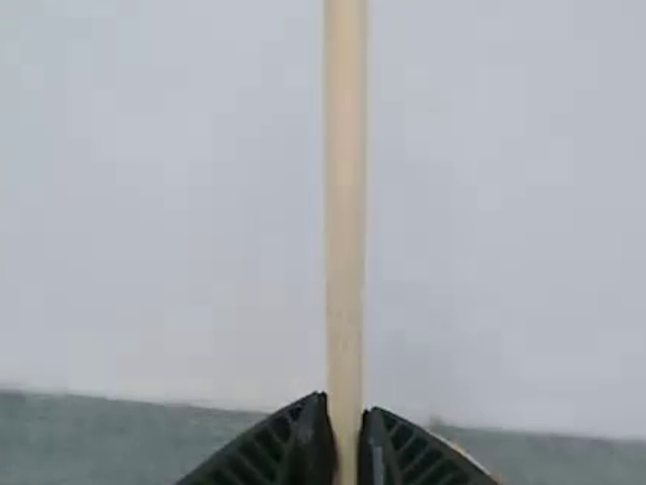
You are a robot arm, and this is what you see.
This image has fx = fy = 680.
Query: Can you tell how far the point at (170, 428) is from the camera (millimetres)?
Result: The point at (170, 428) sits about 487 millimetres away.
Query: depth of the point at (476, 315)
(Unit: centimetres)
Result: Its depth is about 50.0 centimetres.
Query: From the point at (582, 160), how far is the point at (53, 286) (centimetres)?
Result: Roughly 37.0 centimetres in a straight line.
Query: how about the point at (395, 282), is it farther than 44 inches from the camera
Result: No
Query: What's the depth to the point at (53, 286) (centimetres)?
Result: The point at (53, 286) sits about 49.4 centimetres away.
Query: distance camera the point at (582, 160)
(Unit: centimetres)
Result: 43.5 centimetres, roughly.
